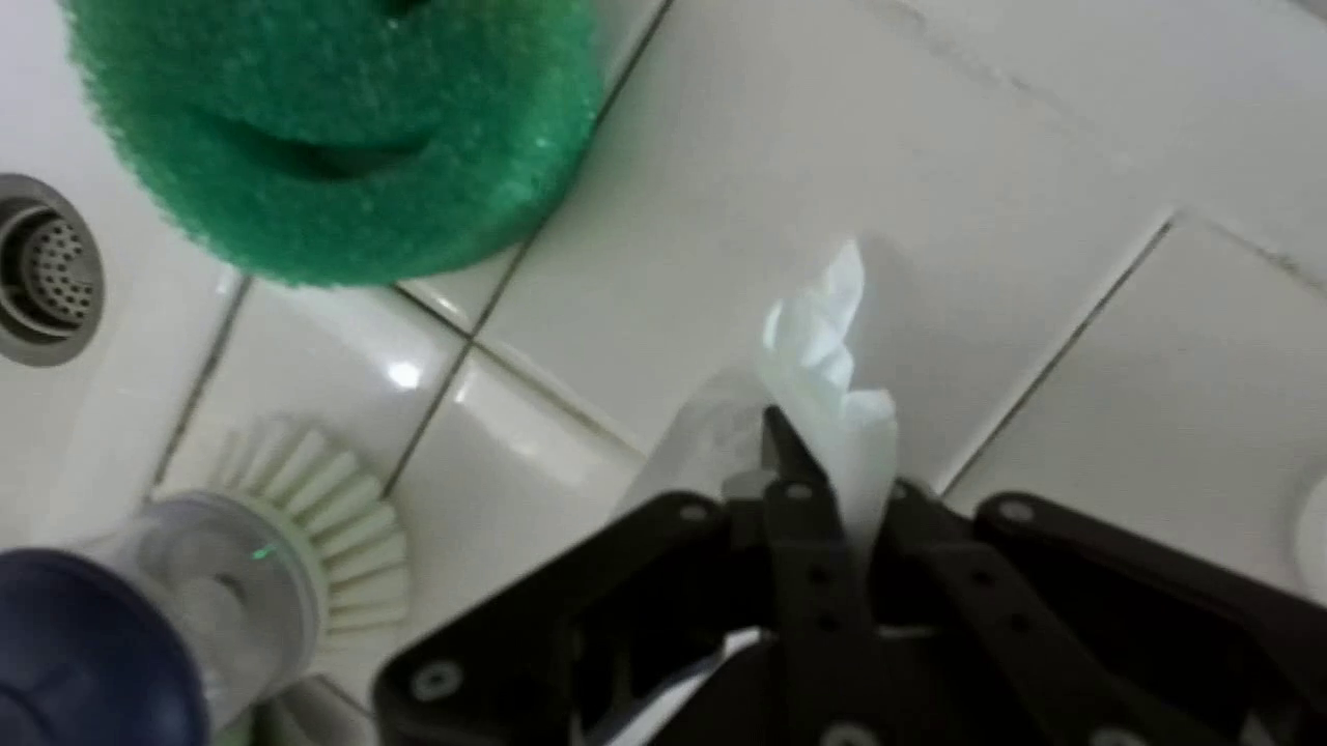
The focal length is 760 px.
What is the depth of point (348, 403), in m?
0.197
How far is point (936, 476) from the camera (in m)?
0.172
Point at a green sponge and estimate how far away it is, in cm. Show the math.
Location: (353, 133)
Endpoints: (114, 142), (586, 142)
Size in pixels = 586 − 114 = 472 px
True size ≈ 9.1 cm
Depth = focal length × true size / size in pixels = 760 × 9.1 / 472 = 14.7 cm
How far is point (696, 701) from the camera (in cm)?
8.6
